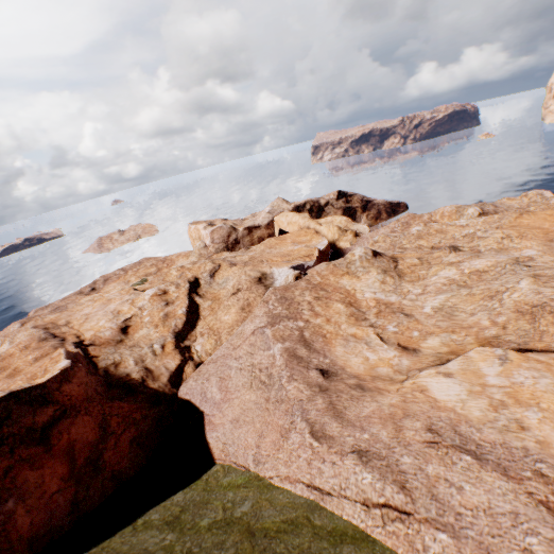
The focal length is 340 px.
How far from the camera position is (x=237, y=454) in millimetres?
20114

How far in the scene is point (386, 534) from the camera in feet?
43.3

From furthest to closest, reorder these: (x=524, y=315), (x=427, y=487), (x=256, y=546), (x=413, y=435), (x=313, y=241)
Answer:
(x=313, y=241)
(x=524, y=315)
(x=413, y=435)
(x=427, y=487)
(x=256, y=546)

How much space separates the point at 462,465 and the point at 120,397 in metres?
22.1

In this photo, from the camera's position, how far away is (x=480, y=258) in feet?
107

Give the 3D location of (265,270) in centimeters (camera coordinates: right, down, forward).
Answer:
(-142, -77, 4084)

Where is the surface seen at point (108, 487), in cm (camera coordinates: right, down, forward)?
(-947, 1185, 1808)

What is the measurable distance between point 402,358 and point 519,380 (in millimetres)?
6627

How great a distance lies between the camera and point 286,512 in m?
14.8

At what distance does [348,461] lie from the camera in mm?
15723

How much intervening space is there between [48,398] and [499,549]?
2150cm

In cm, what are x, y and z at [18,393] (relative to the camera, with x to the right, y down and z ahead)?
(-1351, 608, 1678)

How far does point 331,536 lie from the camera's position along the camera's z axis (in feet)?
43.7

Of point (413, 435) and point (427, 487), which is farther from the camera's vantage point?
point (413, 435)

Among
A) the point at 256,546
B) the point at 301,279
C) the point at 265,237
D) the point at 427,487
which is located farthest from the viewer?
the point at 265,237

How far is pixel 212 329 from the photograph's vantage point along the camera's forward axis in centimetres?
3589

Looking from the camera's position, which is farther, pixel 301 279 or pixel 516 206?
pixel 516 206

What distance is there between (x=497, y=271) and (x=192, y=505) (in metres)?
29.3

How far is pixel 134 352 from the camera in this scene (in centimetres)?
3219

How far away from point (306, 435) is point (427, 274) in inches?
896

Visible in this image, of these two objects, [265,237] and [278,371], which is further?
[265,237]

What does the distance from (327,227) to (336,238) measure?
304 centimetres

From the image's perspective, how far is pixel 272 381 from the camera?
2303 centimetres
